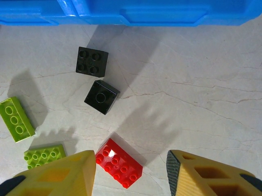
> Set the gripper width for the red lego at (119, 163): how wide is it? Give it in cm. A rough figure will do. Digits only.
4
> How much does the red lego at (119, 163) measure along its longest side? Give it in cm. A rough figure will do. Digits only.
6
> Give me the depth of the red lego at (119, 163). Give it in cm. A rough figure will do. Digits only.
21
